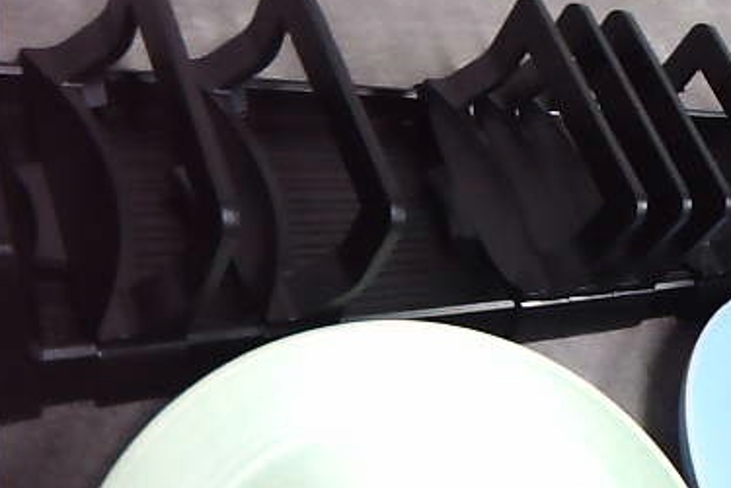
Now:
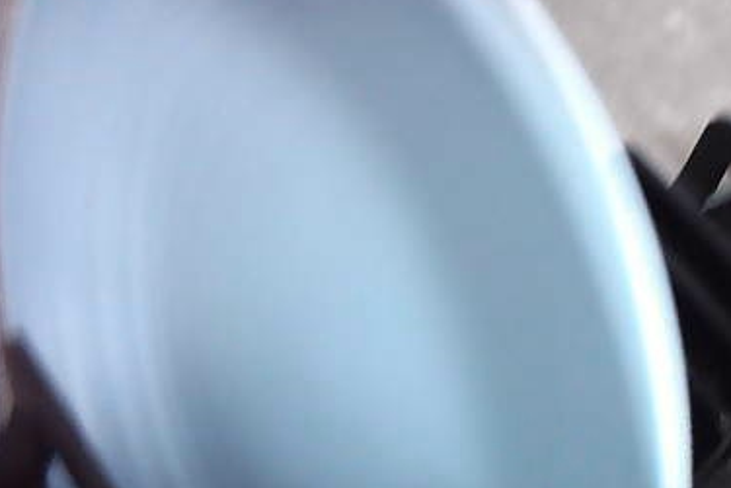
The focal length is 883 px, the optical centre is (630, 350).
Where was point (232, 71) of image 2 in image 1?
out of view
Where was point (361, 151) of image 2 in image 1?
out of view
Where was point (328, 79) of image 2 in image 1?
out of view
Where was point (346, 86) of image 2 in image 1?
out of view
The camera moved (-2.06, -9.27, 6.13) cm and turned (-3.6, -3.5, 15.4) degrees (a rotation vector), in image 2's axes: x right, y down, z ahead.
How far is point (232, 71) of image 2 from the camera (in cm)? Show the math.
Same point in image 1: out of view, so can't triangulate
Estimated depth ~ 18.9 cm
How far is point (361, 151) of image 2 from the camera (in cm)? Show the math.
Same point in image 1: out of view, so can't triangulate
Estimated depth ~ 17.3 cm
